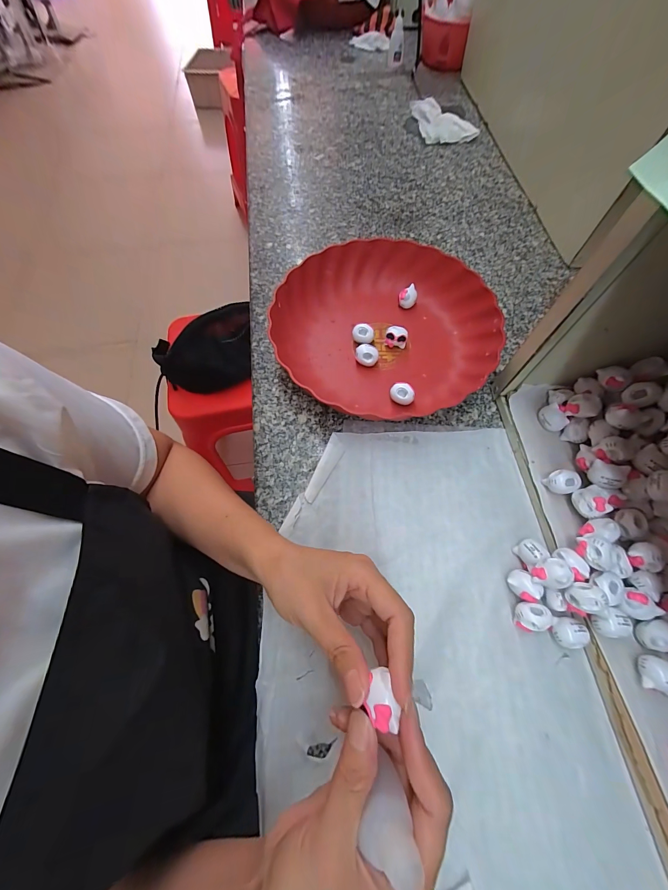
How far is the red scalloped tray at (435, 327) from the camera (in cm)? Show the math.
Endpoints: (267, 331), (505, 331)
Actual span ≈ 27.4 cm
Span in the image = 505 - 267 = 238 px
Focal length ≈ 320 px
Depth = focal length × actual span / span in the image = 320 × 27.4 / 238 = 36.8 cm
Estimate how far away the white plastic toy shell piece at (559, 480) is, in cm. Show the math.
Endpoints: (542, 482), (582, 482)
Actual span ≈ 3.5 cm
Span in the image = 582 - 542 = 40 px
Depth = focal length × actual span / span in the image = 320 × 3.5 / 40 = 28.0 cm
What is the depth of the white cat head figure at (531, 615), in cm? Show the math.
Endpoints: (512, 617), (554, 617)
Actual span ≈ 3.3 cm
Span in the image = 554 - 512 = 42 px
Depth = focal length × actual span / span in the image = 320 × 3.3 / 42 = 25.1 cm
